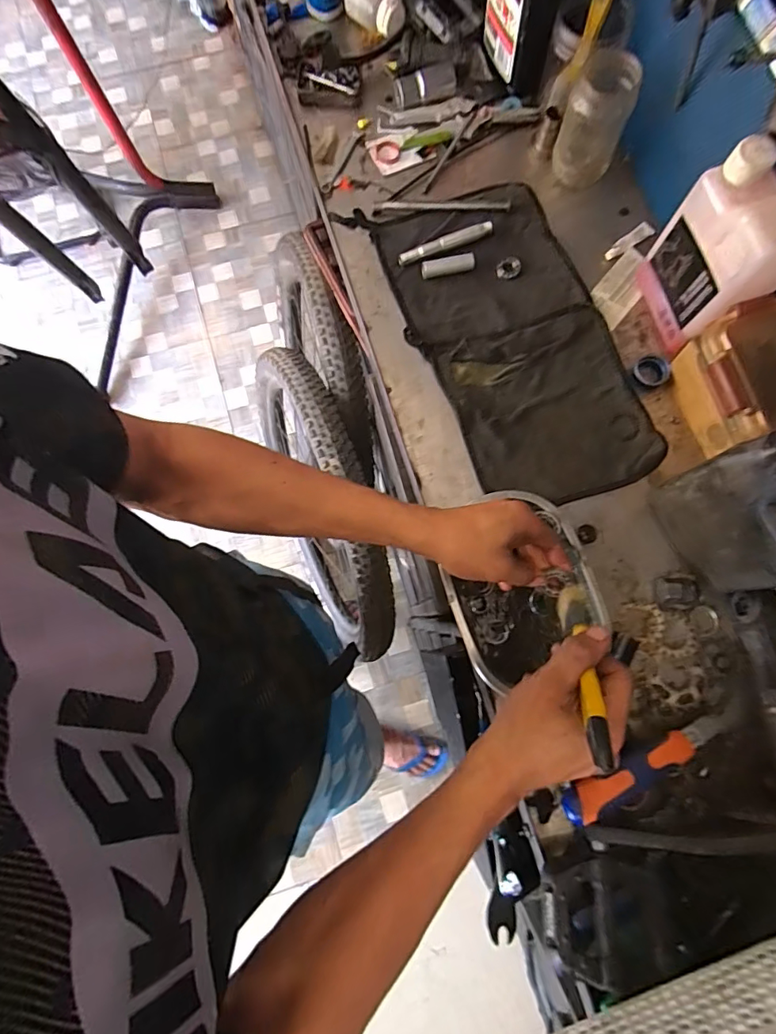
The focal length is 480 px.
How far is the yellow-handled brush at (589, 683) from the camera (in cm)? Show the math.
Opposite edges: (571, 582), (603, 773)
Real span across the view ≈ 14.8 cm
Span in the image = √((603 - 571)² + (773 - 582)²) = 194 px
Distance = focal length × real span / span in the image = 480 × 14.8 / 194 = 36.6 cm
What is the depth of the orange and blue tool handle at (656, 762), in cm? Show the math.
Opposite edges: (563, 812), (732, 724)
Real span across the view ≈ 19.1 cm
Span in the image = √((732 - 563)² + (812 - 724)²) = 191 px
Distance = focal length × real span / span in the image = 480 × 19.1 / 191 = 48.0 cm
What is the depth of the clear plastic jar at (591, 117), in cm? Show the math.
Opposite edges: (624, 49), (565, 187)
Real span across the view ≈ 18.8 cm
Span in the image = √((624 - 565)² + (187 - 49)²) = 150 px
Distance = focal length × real span / span in the image = 480 × 18.8 / 150 = 60.2 cm
